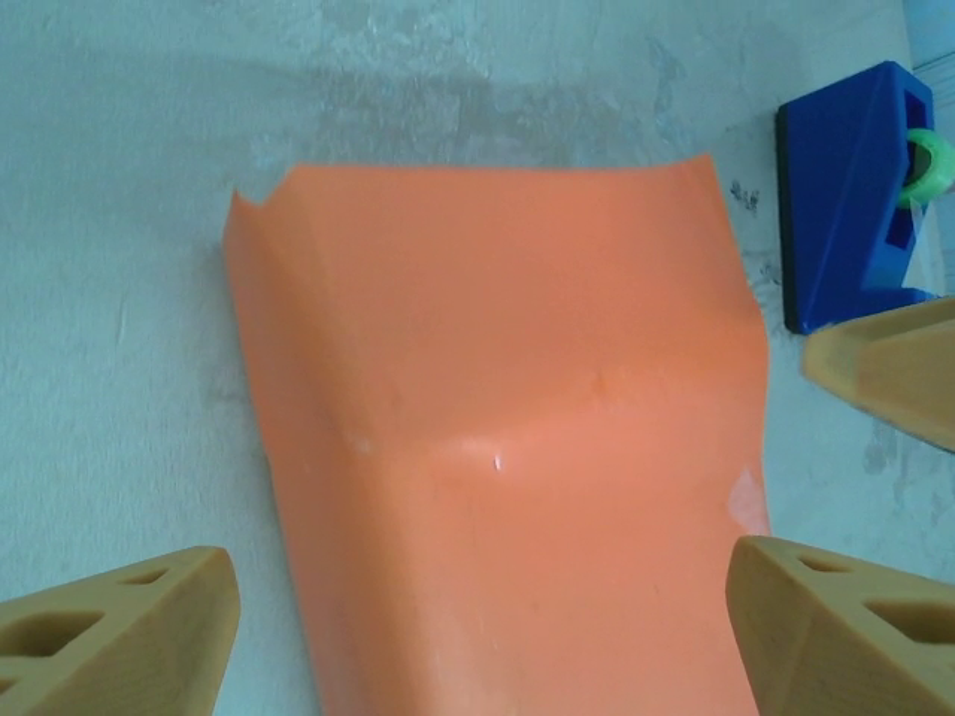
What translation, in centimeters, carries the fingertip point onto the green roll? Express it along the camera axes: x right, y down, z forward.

(26.1, -13.8, 23.3)

